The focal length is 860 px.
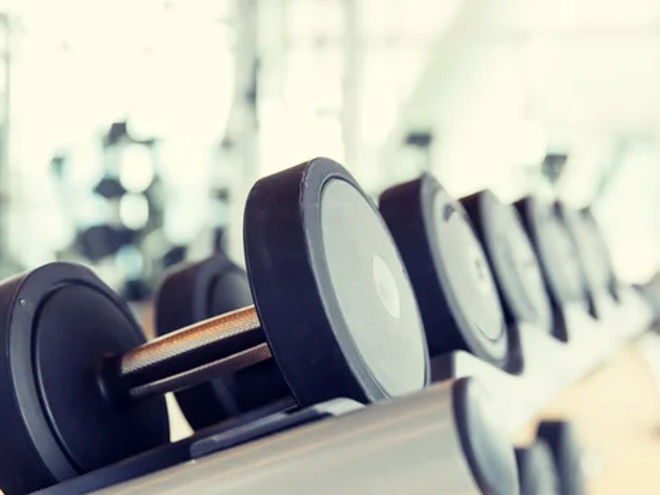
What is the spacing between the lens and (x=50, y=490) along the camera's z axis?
51cm

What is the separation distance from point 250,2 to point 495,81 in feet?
2.95

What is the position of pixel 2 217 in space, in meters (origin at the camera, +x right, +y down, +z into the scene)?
(-1.42, -0.13, 3.70)

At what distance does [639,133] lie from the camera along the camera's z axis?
601 cm

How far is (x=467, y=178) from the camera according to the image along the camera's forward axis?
3.05m

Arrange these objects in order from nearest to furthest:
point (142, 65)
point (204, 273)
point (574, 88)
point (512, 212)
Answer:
point (204, 273) → point (512, 212) → point (142, 65) → point (574, 88)

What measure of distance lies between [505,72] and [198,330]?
104 inches

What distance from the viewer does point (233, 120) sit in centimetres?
288

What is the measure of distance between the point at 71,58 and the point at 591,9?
332cm

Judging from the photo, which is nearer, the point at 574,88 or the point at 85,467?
the point at 85,467

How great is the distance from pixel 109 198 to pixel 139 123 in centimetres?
40

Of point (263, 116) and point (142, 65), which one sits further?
point (142, 65)

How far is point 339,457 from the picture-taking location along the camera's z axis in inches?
15.5

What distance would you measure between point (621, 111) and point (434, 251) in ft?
20.7

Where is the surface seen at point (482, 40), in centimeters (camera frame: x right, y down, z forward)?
(53, -72, 299)

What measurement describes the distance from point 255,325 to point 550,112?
6.19 meters

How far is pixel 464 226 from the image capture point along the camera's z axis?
0.81 meters

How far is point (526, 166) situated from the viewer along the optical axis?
5242 mm

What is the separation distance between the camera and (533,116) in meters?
6.32

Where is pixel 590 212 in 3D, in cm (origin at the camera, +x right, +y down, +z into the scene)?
(49, -6, 162)

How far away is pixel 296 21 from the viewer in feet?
13.7

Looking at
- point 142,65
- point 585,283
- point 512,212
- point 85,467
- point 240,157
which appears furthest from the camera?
point 142,65
